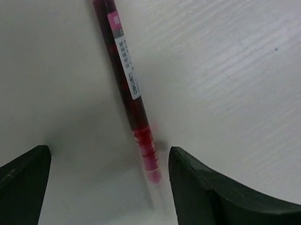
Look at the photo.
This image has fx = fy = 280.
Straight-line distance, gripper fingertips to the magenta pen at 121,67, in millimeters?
47
